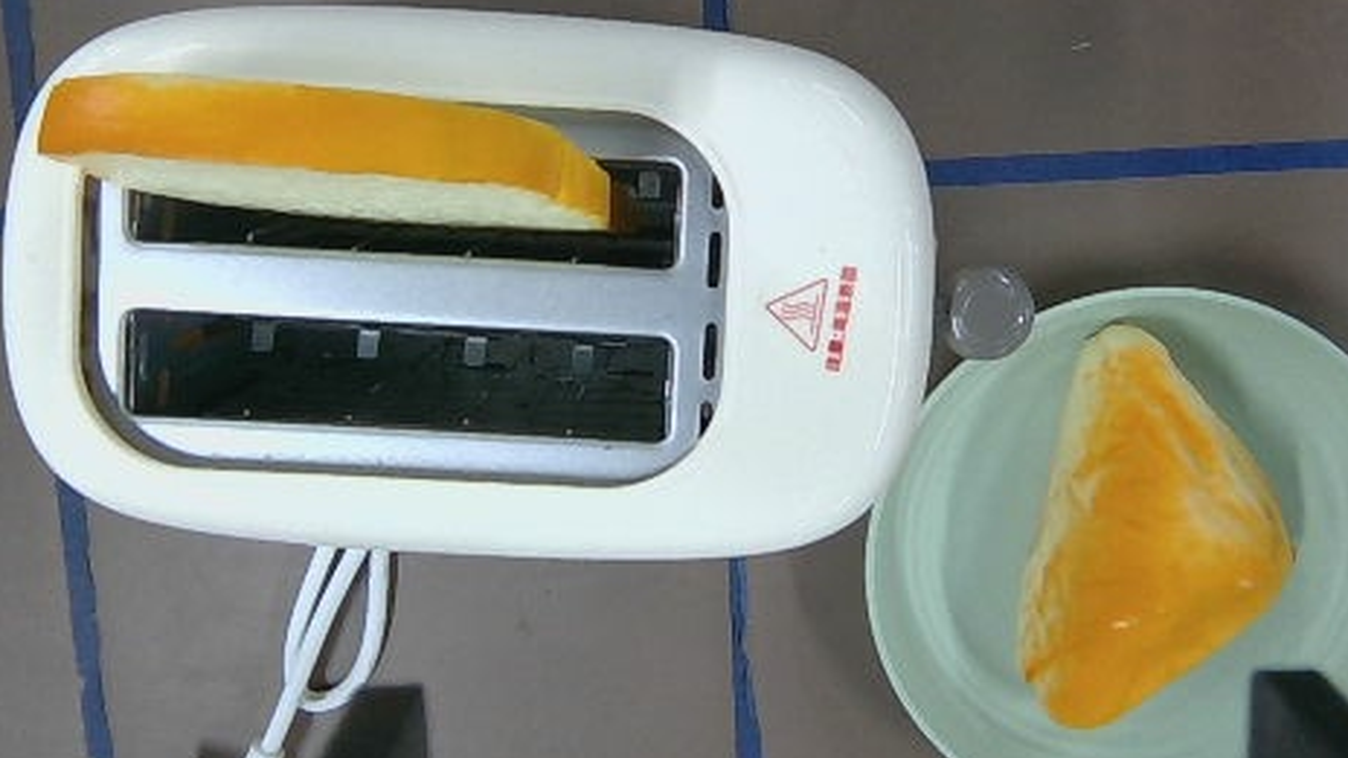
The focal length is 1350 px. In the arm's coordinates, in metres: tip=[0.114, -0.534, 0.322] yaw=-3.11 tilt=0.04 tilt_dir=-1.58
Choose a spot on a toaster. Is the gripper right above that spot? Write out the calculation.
Toaster: pixel (687, 384)
Going straight down, the gripper lands at: (781, 411)
Offset right in the picture ≈ -0.023 m
Offset up in the picture ≈ 0.006 m
Picture right, in the arm's axes = (cos(yaw), sin(yaw)) = (cos(-3.11), sin(-3.11)) = (-1.000, -0.032)
Picture up, in the arm's axes = (-sin(yaw), cos(yaw)) = (0.032, -1.000)
Move = offset right · picture right + offset up · picture up = -0.023 · (-1.000, -0.032) + 0.006 · (0.032, -1.000) = (0.023, -0.005) m
Goal = tip + move = (0.114, -0.534) + (0.023, -0.005) = (0.137, -0.539) m
Length of the move = √(0.023² + (-0.005)²) = 0.024 m
Lined up (within 0.02 m)? 0.024 ≥ 0.02, so no
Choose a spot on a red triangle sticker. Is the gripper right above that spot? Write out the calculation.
Red triangle sticker: pixel (797, 312)
Going straight down, the gripper lands at: (781, 411)
Offset right in the picture ≈ 0.004 m
Offset up in the picture ≈ 0.023 m
Picture right, in the arm's axes = (cos(yaw), sin(yaw)) = (cos(-3.11), sin(-3.11)) = (-1.000, -0.032)
Picture up, in the arm's axes = (-sin(yaw), cos(yaw)) = (0.032, -1.000)
Move = offset right · picture right + offset up · picture up = 0.004 · (-1.000, -0.032) + 0.023 · (0.032, -1.000) = (-0.003, -0.023) m
Goal = tip + move = (0.114, -0.534) + (-0.003, -0.023) = (0.111, -0.557) m
Length of the move = √((-0.003)² + (-0.023)²) = 0.023 m
Lined up (within 0.02 m)? 0.023 ≥ 0.02, so no
